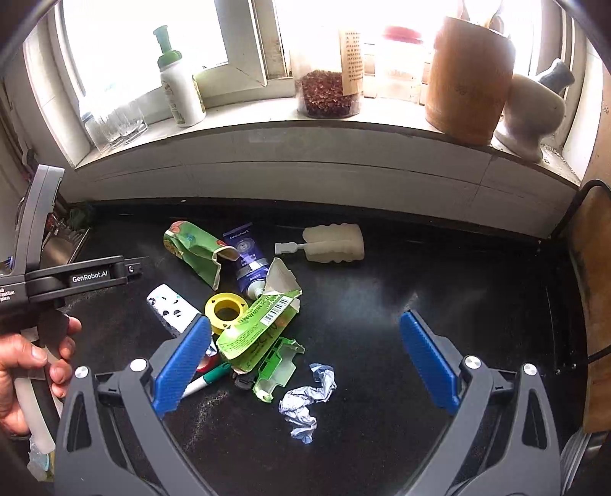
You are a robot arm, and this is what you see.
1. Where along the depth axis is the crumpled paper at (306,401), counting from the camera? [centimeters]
21.0 cm
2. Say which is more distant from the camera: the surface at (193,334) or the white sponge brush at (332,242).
The white sponge brush at (332,242)
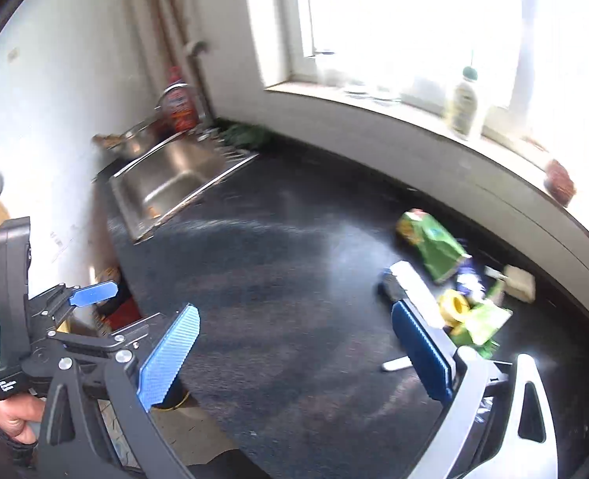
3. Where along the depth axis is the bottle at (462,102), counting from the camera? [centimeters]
26.8 cm
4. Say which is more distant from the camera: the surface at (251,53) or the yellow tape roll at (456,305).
The surface at (251,53)
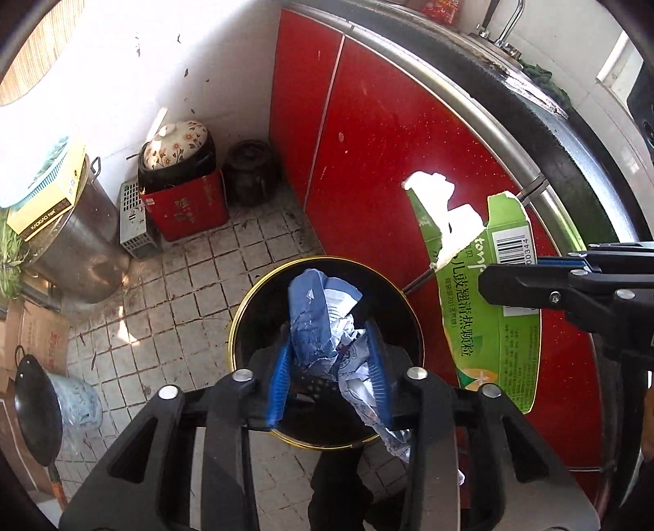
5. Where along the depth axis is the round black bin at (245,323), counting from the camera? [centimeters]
29.6 cm
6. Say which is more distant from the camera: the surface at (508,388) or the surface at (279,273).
The surface at (279,273)
